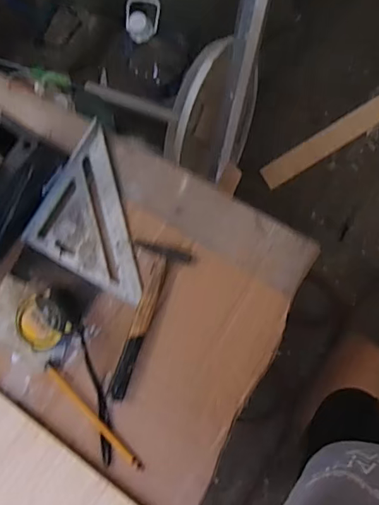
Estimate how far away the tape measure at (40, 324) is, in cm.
60.8
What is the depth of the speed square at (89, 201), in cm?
63.3
